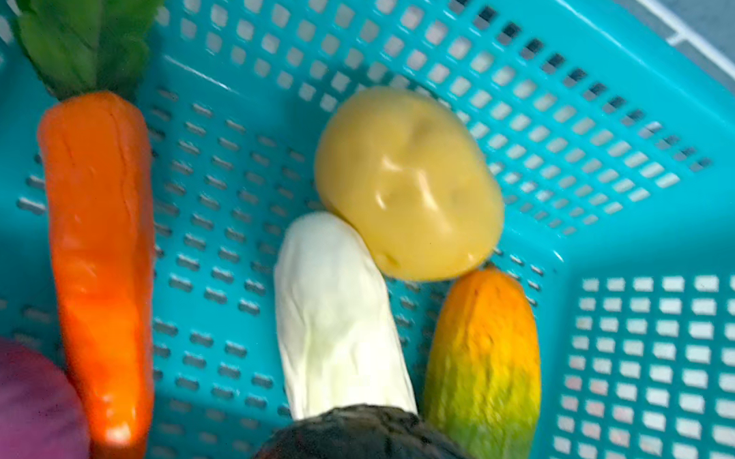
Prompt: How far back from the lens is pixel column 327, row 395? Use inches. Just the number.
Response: 6.7

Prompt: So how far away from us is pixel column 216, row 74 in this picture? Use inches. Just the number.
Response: 8.4

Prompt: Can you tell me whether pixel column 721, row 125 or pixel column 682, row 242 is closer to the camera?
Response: pixel column 721, row 125

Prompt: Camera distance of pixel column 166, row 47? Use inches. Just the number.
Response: 8.1

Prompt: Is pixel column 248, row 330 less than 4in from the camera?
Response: no

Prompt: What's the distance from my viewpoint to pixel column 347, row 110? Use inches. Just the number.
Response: 7.3

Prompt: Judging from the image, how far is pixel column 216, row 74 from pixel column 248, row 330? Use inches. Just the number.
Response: 4.3

